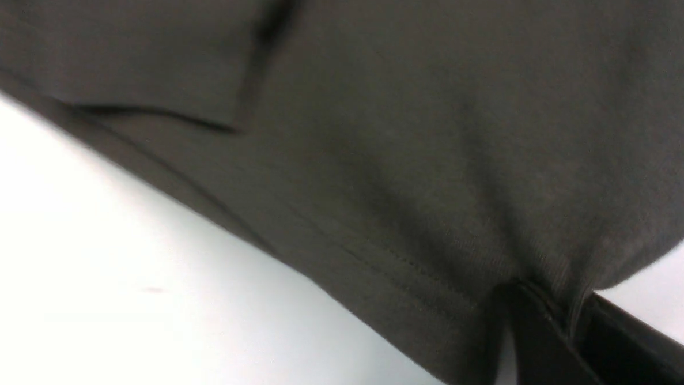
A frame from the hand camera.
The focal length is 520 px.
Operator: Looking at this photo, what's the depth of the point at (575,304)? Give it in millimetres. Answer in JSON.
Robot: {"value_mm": 106}
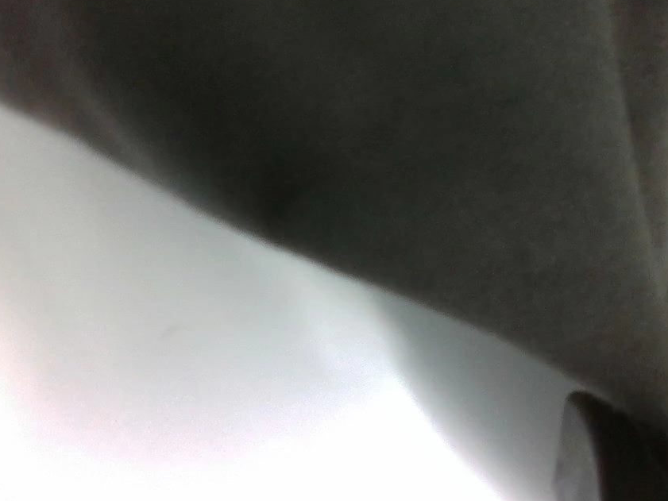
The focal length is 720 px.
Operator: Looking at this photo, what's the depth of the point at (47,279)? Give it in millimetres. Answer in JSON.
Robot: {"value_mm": 138}
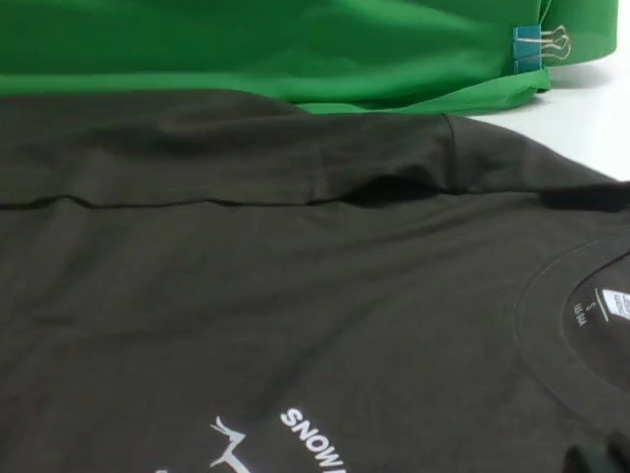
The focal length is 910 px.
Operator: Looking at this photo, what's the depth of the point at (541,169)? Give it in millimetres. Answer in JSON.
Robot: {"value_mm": 549}
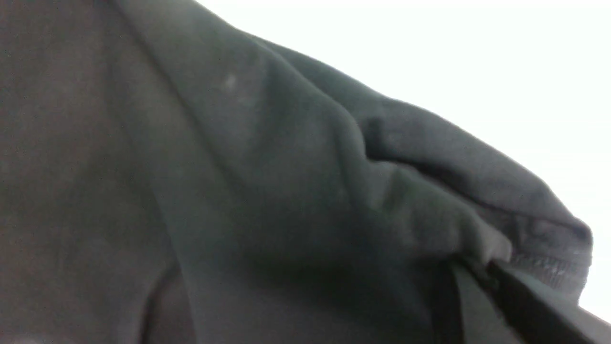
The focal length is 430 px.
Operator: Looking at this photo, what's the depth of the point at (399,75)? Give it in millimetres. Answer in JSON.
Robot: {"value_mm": 192}
